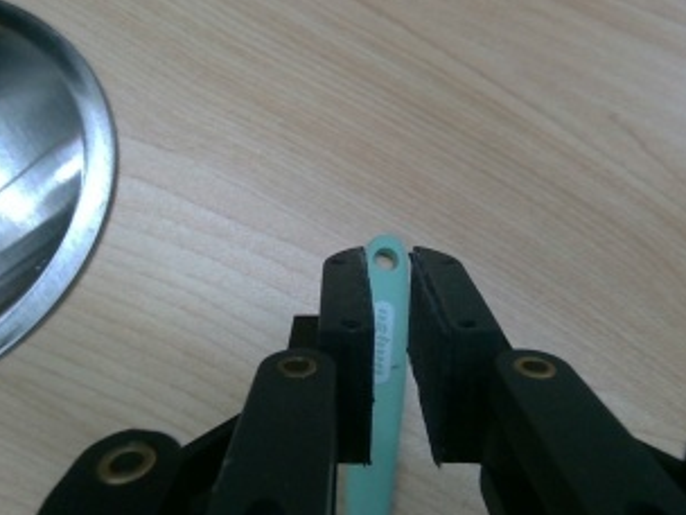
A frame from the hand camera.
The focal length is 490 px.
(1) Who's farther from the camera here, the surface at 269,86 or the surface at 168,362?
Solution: the surface at 269,86
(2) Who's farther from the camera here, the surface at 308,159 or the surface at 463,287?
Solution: the surface at 308,159
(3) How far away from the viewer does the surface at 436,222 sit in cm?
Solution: 16.7 cm
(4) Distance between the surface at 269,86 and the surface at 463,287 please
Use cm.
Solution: 11.8 cm
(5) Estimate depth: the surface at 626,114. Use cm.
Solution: 18.0 cm
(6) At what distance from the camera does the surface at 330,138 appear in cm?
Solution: 17.2 cm
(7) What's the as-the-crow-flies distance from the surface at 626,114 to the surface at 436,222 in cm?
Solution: 8.5 cm
